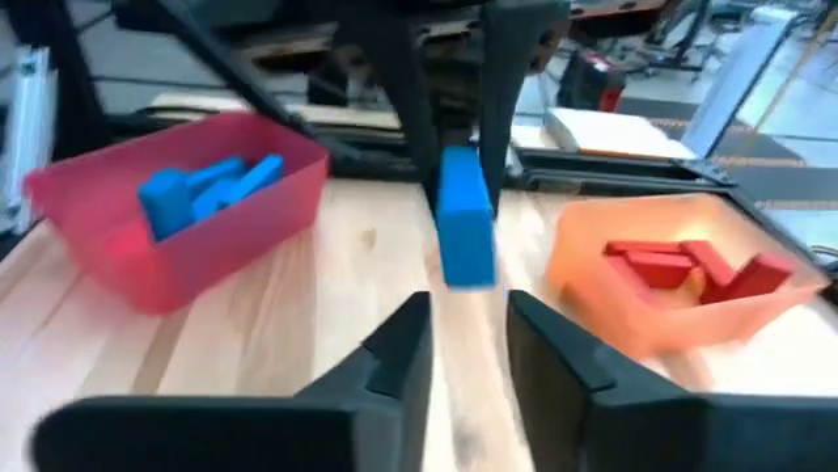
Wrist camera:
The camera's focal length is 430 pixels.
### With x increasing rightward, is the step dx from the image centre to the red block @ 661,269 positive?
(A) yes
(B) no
(A) yes

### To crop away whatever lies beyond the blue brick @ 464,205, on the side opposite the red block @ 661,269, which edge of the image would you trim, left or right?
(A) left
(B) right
(A) left

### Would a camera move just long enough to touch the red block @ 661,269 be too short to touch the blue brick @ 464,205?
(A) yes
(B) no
(B) no

